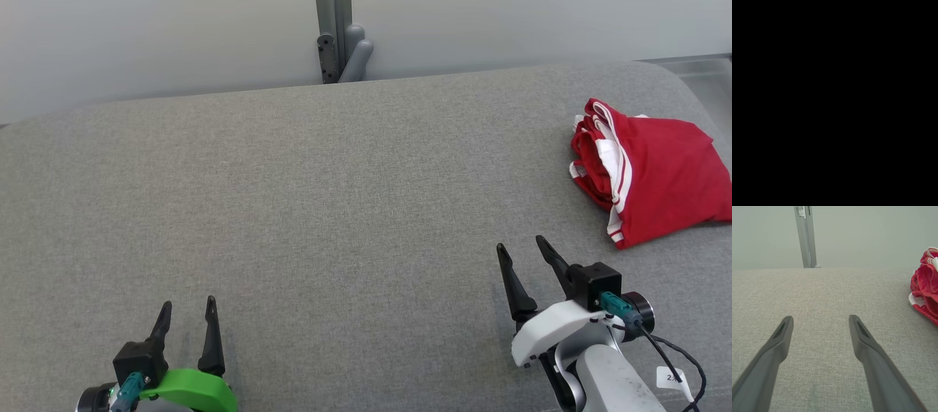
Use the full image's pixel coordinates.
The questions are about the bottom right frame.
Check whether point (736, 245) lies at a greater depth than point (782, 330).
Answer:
Yes
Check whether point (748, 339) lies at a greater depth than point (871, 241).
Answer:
No
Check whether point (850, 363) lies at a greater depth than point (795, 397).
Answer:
Yes
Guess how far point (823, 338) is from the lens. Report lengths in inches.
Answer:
8 inches
